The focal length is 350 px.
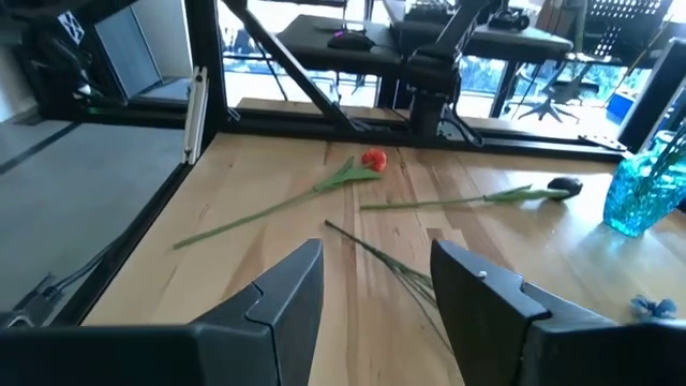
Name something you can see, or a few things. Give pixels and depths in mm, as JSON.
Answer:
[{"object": "red flower", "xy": [373, 161], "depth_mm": 515}, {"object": "wooden table", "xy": [214, 267], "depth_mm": 341}, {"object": "thin stem", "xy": [382, 263], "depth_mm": 370}, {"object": "blue vase", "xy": [646, 198], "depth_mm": 427}, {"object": "dark-headed flower", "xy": [563, 188], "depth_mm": 501}]

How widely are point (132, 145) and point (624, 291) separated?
2.51 metres

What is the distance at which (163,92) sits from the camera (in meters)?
3.00

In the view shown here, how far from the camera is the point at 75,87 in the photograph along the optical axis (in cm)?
55.6

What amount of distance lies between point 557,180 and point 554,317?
1.724 feet

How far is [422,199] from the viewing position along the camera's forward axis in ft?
1.57

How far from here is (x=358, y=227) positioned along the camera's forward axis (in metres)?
0.42

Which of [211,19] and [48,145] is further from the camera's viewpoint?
[48,145]

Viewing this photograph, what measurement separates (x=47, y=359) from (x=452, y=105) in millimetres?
599

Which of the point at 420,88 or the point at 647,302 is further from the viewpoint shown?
the point at 420,88

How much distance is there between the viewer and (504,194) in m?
0.51

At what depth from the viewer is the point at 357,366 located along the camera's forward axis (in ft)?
0.89

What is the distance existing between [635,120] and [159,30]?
3.66 m

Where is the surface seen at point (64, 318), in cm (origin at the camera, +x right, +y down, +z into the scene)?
(-23.1, 10.0, 27.8)

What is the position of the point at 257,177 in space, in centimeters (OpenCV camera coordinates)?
(-13.0, -2.4, 48.5)

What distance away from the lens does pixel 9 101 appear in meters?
2.39

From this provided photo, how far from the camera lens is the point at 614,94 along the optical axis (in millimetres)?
3184
